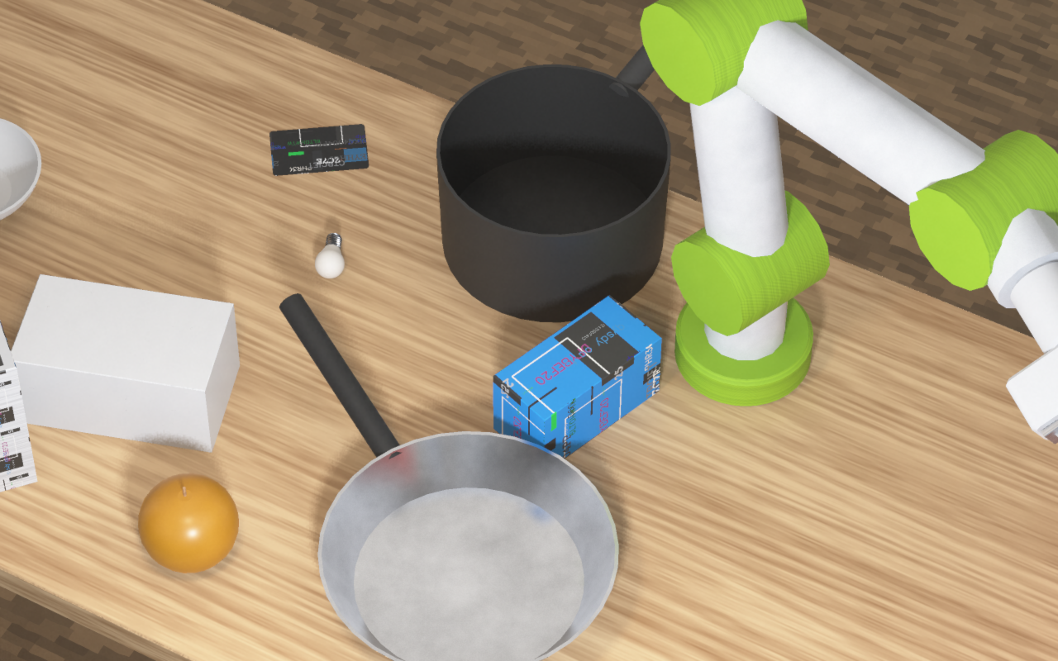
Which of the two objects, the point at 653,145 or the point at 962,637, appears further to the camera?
the point at 653,145

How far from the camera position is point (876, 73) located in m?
4.18

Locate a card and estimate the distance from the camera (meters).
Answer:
(318,149), 3.005 meters

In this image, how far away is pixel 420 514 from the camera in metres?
2.74

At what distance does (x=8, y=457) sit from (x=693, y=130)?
0.62 m

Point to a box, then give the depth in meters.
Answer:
(579, 379), 2.746 meters

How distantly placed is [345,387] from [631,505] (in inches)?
10.03

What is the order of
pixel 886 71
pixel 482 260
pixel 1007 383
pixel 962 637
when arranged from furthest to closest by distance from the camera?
pixel 886 71, pixel 482 260, pixel 962 637, pixel 1007 383

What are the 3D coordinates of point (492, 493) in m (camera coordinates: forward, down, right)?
(2.757, 0.134, -0.030)

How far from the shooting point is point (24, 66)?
307.1 cm

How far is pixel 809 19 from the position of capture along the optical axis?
167.14 inches

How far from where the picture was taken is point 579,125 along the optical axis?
2.96 meters

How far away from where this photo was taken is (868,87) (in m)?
2.56

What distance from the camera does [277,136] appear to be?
9.891 feet

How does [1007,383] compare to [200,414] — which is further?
[200,414]

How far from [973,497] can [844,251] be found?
125.9cm

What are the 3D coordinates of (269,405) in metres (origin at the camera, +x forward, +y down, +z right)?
(2.820, 0.063, -0.218)

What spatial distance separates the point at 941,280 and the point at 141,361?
4.822 feet

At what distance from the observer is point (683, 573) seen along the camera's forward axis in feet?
8.89
